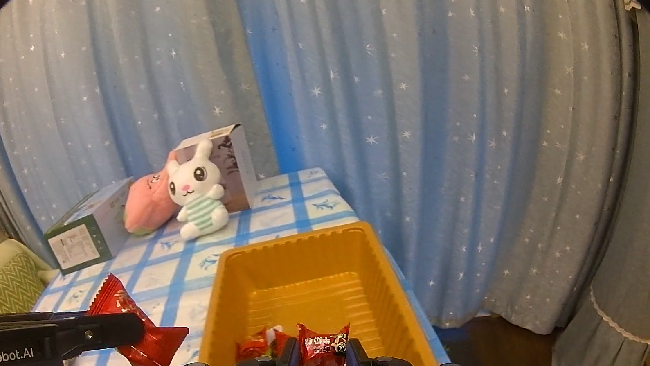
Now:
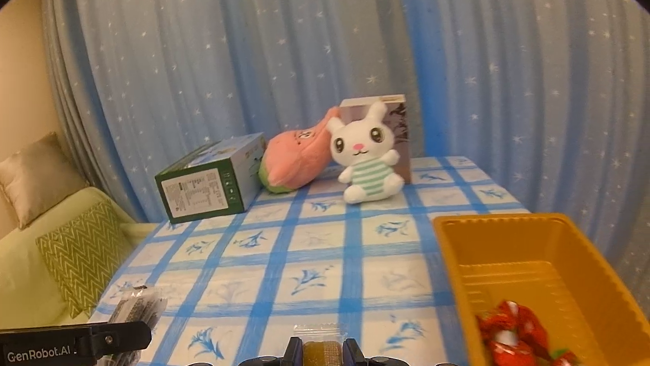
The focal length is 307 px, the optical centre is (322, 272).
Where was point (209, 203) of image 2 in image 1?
[85, 254]
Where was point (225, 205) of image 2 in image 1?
[97, 254]
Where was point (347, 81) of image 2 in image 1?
[198, 115]
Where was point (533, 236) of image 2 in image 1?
[329, 250]
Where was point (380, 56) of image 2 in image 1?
[221, 87]
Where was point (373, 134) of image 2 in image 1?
[197, 173]
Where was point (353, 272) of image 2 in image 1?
[171, 307]
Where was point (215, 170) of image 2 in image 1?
[83, 226]
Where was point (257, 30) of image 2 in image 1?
[123, 78]
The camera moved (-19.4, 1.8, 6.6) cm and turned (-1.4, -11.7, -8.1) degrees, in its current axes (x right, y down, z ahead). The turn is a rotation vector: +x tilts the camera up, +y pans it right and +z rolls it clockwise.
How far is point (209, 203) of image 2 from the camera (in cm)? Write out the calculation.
Same point in image 1: (85, 254)
Lens distortion: too large to triangulate
Depth: about 63.4 cm
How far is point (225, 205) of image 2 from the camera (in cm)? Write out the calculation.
Same point in image 1: (97, 254)
Lens distortion: too large to triangulate
Depth: about 63.4 cm
